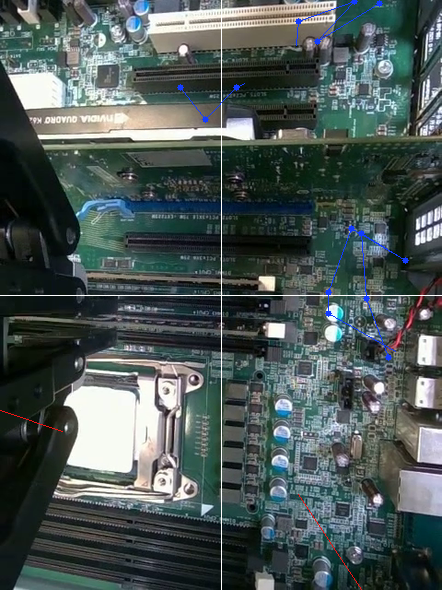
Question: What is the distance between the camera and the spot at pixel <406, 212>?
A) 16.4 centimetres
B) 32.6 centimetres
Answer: A

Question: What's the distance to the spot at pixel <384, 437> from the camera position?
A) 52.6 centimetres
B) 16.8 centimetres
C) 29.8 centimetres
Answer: B

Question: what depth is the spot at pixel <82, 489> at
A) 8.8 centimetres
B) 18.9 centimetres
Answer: B

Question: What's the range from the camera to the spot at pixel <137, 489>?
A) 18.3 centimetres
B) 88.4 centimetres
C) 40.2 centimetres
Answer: A

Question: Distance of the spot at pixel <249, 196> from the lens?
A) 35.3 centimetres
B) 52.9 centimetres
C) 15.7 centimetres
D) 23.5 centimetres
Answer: C

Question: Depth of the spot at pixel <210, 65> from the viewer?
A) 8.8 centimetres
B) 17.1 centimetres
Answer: B

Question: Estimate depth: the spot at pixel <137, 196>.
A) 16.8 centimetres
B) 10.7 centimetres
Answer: A

